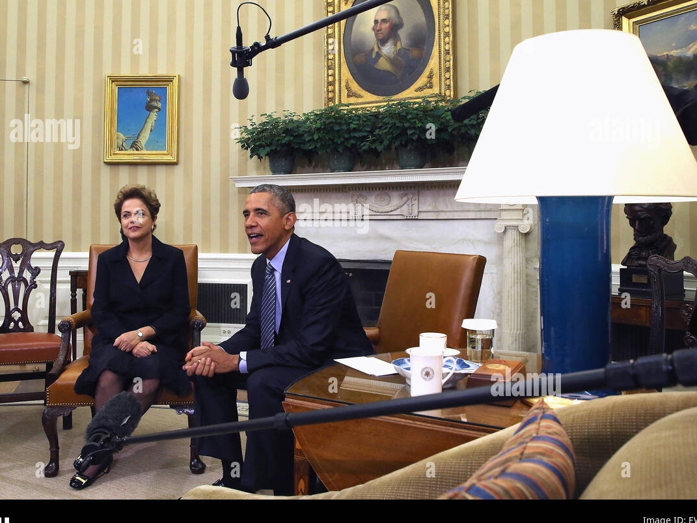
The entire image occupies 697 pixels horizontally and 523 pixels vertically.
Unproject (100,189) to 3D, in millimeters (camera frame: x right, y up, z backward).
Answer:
(-2345, 683, -5284)

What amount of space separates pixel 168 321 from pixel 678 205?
340cm

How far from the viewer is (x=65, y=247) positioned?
5.33m

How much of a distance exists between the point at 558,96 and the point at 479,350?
3.35 feet

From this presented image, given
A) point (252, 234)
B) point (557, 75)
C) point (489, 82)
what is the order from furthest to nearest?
point (489, 82) → point (252, 234) → point (557, 75)

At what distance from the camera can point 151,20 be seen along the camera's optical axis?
5251mm

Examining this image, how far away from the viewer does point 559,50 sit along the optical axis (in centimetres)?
130

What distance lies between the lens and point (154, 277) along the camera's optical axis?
3.23 metres

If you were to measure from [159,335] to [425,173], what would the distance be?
2.30m

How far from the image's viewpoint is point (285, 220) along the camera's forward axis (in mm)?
2745

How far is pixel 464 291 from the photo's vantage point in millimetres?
2743

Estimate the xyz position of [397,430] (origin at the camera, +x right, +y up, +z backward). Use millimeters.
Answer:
(133, -455, -1550)

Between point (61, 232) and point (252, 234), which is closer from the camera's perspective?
point (252, 234)

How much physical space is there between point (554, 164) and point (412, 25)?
154 inches

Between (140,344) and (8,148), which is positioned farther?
(8,148)

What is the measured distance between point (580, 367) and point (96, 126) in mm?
5114

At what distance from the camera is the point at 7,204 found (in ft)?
17.1

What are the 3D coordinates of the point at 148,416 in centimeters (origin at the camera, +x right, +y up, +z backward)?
(-137, -106, -387)

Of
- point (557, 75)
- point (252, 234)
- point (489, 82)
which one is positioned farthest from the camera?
point (489, 82)

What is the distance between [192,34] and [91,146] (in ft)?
4.66

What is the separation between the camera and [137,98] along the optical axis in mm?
5232

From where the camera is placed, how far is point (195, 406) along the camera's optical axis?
2.81 meters
